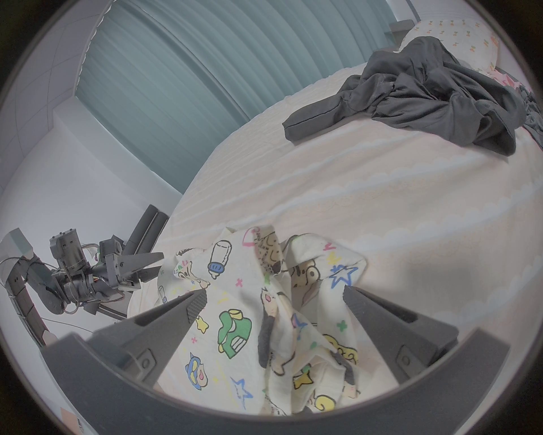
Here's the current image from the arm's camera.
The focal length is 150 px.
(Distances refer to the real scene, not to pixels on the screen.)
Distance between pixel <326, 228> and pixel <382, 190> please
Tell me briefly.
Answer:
7.8 centimetres
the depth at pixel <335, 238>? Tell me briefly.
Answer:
14.3 centimetres or so.
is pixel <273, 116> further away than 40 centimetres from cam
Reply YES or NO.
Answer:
YES
